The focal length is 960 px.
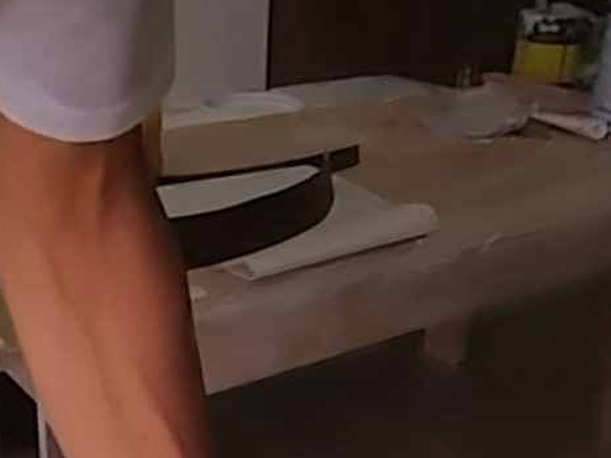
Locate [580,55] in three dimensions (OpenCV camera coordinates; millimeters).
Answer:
(638, -402, 2386)

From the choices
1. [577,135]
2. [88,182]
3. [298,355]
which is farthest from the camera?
[577,135]

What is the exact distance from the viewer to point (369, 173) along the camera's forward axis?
1499 mm

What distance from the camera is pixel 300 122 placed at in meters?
1.674

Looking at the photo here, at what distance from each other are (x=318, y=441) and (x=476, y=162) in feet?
1.855

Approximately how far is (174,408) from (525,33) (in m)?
2.283

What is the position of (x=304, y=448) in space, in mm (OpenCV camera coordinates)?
(-2, 385, 1669)

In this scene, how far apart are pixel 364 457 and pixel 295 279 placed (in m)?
0.684

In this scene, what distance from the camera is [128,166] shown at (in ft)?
1.254

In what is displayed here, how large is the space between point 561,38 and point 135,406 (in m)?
2.237

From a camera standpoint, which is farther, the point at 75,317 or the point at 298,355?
the point at 298,355

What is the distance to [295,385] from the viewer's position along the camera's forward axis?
5.735 feet

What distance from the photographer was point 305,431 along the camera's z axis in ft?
5.590

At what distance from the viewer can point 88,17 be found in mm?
303

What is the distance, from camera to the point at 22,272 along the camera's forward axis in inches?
15.16

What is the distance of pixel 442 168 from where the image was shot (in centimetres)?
146.3

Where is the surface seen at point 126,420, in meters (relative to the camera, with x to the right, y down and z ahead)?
(-0.075, 0.081, 0.393)

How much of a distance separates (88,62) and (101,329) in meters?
0.119

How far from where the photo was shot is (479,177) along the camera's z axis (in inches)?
56.22

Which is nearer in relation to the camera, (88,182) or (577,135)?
(88,182)

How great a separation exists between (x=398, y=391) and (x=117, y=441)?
1.345 metres

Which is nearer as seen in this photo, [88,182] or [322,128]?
[88,182]

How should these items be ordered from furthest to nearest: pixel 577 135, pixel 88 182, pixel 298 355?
1. pixel 577 135
2. pixel 298 355
3. pixel 88 182
